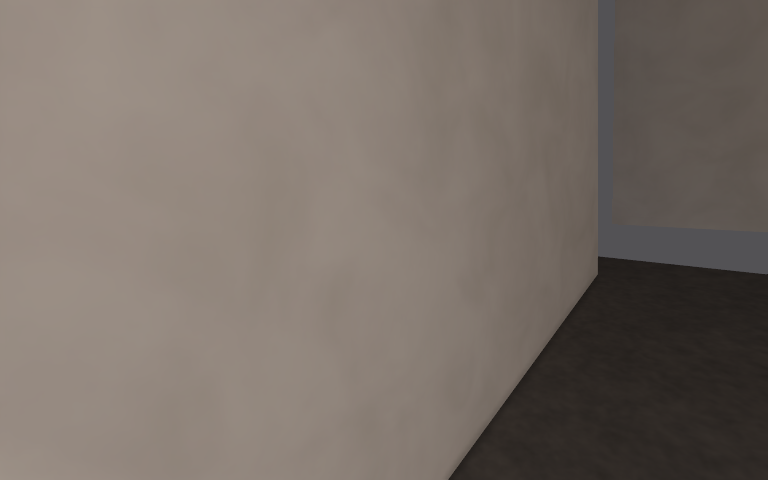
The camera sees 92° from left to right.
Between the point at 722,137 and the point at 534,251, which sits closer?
the point at 534,251

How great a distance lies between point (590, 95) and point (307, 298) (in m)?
2.042

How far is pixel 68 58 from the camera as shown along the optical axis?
1.625 feet

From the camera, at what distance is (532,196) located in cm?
162.1

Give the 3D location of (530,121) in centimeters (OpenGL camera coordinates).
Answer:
(60.6, 49.1, -153.9)

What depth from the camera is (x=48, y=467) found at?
518 mm

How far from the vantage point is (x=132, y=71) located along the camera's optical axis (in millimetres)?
547

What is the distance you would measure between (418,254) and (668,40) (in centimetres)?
289.2

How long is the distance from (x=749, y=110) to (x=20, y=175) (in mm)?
3644

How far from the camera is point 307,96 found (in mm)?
764

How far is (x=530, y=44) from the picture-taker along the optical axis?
1.477 meters

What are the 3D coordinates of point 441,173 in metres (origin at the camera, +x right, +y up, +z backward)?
(0.174, 0.201, -1.123)

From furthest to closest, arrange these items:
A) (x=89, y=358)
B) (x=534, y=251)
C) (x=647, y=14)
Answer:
(x=647, y=14)
(x=534, y=251)
(x=89, y=358)

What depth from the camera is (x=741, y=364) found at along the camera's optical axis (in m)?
1.568

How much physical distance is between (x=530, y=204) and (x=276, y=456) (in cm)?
134.3

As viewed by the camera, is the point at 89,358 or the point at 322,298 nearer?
the point at 89,358

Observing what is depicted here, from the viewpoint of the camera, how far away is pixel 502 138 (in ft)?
4.525

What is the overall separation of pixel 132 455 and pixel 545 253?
5.590ft

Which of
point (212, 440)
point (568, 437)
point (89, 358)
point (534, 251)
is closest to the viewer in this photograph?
point (89, 358)

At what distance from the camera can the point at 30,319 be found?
19.33 inches

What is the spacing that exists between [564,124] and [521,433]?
4.635 feet

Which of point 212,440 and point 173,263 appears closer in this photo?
point 173,263

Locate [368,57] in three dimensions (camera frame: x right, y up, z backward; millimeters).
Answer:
(-36, 429, -873)
